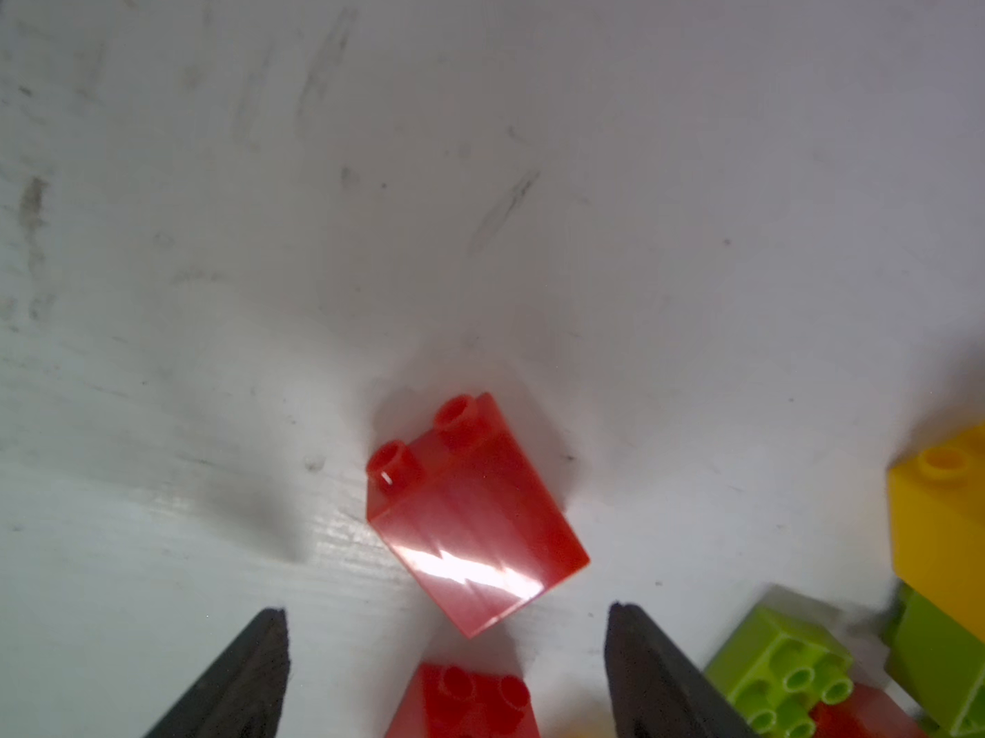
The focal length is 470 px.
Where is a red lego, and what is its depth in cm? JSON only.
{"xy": [466, 517], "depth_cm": 9.1}
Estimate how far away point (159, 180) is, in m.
0.078
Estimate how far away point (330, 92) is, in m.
0.077
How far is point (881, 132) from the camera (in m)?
0.092
